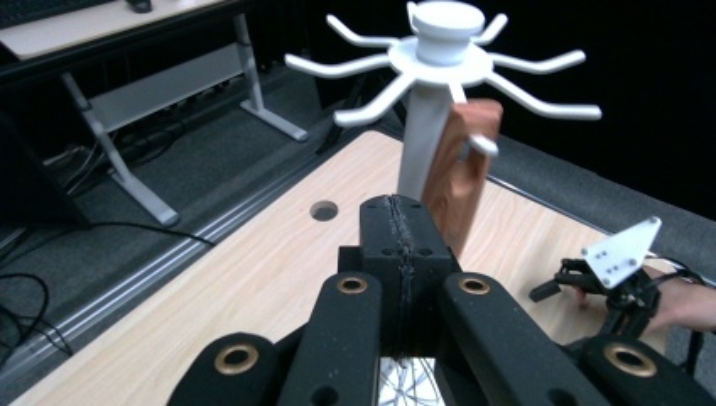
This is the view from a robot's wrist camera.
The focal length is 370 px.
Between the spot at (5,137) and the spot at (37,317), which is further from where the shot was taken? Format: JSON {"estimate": "spot at (37,317)"}
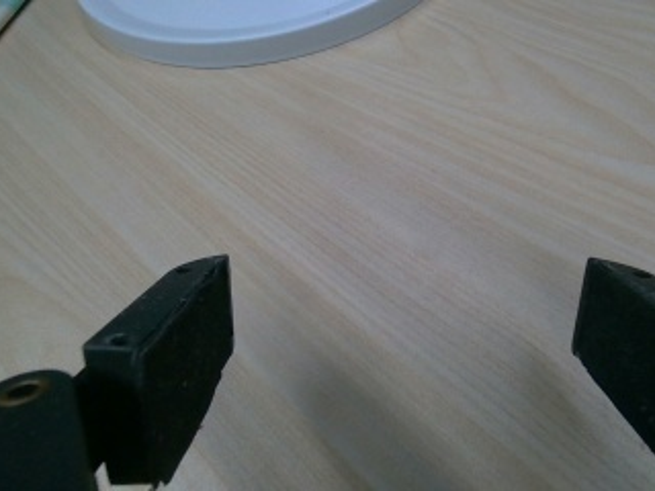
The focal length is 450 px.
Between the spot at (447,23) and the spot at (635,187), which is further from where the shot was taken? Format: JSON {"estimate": "spot at (447,23)"}
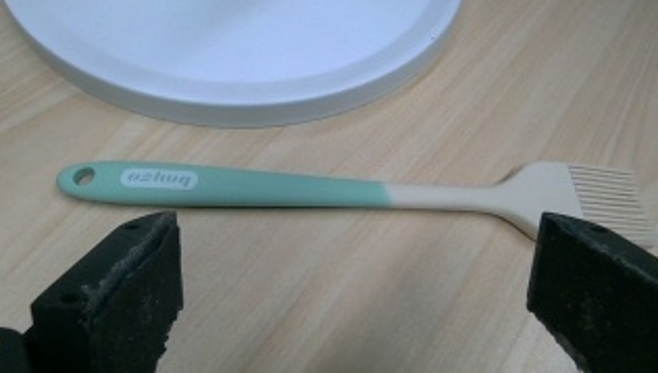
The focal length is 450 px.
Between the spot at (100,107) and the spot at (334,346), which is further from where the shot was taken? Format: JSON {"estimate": "spot at (100,107)"}
